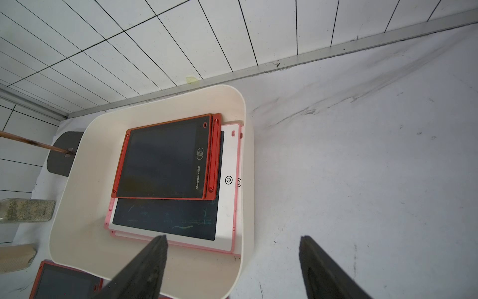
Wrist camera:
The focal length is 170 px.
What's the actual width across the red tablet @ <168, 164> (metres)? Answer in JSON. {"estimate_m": 0.144}
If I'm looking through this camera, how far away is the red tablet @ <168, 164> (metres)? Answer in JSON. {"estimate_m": 0.316}
